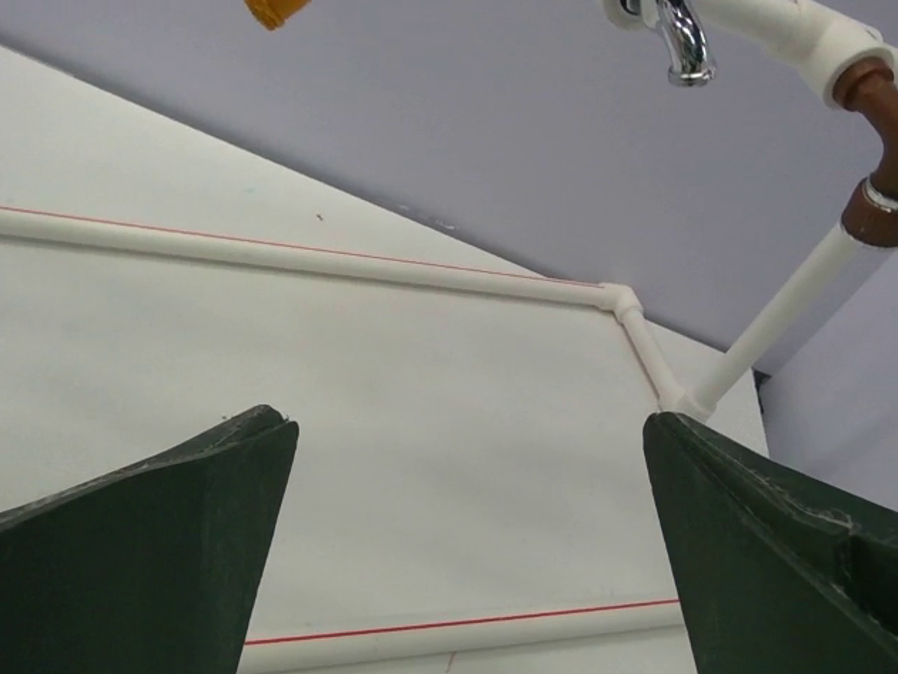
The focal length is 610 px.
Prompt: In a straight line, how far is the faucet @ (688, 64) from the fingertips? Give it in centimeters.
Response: 20.4

